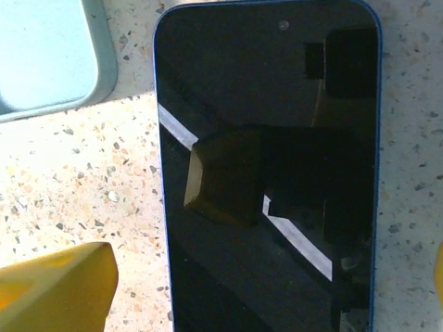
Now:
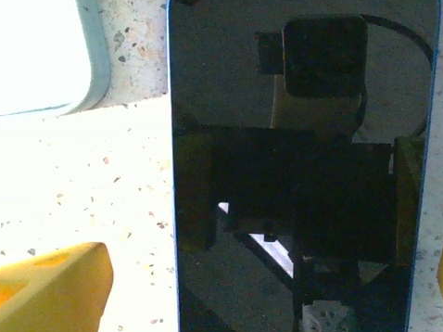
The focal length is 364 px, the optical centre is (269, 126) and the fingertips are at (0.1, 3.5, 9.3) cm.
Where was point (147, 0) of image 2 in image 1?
[145, 7]
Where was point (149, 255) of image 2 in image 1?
[154, 229]
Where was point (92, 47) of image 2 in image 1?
[98, 48]
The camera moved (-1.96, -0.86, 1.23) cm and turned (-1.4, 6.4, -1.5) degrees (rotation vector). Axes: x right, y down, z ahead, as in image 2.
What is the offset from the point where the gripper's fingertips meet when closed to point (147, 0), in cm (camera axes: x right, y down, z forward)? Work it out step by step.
Match in image 1: (145, 7)
Lens distortion: small
Without the rotation = (145, 7) rotated by (1.4, -6.4, 1.5) degrees = (100, -13)
Shift in x = 100 − 147 = -47 px
Pixels from centre = 100 − 269 = -169 px
Depth = (focal length × move right − pixels from centre × move ahead) / shift = (364 × (-1.96) − (-169) × 1.23) / (-47) = (-713.44 − (-207.87)) / (-47) = -505.57 / (-47) = 10.8 cm
Right of the camera = (x − centre x) × depth / focal length = (147 − 269) × 10.8 / 364 = -3.6 cm
Down from the camera = (y − centre y) × depth / focal length = (0 − 126) × 10.8 / 364 = -3.7 cm
Offset = (right, down, depth) − fingertips = (-3.6, -3.7, 10.8) − (0.1, 3.5, 9.3) = (-3.7, -7.2, 1.5) cm
Between the fingers? no
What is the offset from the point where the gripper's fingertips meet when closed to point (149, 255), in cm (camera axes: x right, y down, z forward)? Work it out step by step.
Match in image 1: (154, 229)
Lens distortion: small
Without the rotation = (154, 229) rotated by (1.4, -6.4, 1.5) degrees = (106, 220)
Shift in x = 106 − 149 = -43 px
Pixels from centre = 106 − 269 = -163 px
Depth = (focal length × move right − pixels from centre × move ahead) / shift = (364 × (-1.96) − (-163) × 1.23) / (-43) = (-713.44 − (-200.49)) / (-43) = -512.95 / (-43) = 11.9 cm
Right of the camera = (x − centre x) × depth / focal length = (149 − 269) × 11.9 / 364 = -3.9 cm
Down from the camera = (y − centre y) × depth / focal length = (255 − 126) × 11.9 / 364 = 4.2 cm
Offset = (right, down, depth) − fingertips = (-3.9, 4.2, 11.9) − (0.1, 3.5, 9.3) = (-4.0, 0.7, 2.6) cm
Between the fingers? no
